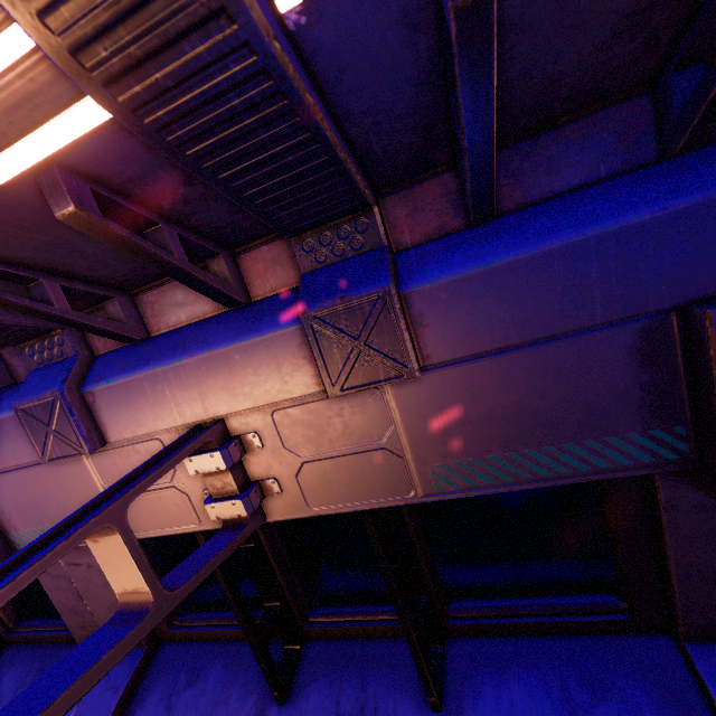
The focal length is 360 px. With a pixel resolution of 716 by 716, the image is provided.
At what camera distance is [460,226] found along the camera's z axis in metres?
1.48

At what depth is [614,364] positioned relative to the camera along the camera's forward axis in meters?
1.36

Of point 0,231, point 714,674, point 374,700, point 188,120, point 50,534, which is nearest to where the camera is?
point 188,120

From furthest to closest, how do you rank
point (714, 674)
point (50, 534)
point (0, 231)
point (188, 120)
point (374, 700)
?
point (374, 700) → point (714, 674) → point (0, 231) → point (50, 534) → point (188, 120)

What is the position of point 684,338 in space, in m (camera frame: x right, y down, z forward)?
(1.17, -0.07, 1.28)

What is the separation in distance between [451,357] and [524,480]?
65 cm

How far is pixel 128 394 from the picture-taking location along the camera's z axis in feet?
6.28

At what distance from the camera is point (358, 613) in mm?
2873

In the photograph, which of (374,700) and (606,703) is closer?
(606,703)

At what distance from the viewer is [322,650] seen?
9.32 feet

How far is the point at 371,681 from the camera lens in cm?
255

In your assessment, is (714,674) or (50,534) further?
(714,674)

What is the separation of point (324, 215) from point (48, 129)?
0.83 meters

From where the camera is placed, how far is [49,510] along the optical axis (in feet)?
7.77

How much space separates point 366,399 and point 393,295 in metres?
0.51

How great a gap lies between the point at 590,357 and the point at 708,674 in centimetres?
207

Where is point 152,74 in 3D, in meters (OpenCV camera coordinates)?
(-0.42, -0.58, 0.73)

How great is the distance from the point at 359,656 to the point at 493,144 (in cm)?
335

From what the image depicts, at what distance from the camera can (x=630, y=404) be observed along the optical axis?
54.5 inches

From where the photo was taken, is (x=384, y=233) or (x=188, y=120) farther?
(x=384, y=233)

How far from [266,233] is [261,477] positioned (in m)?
1.23

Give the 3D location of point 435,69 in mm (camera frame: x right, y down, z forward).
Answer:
(213, -787, 979)

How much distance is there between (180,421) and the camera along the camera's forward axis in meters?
1.89
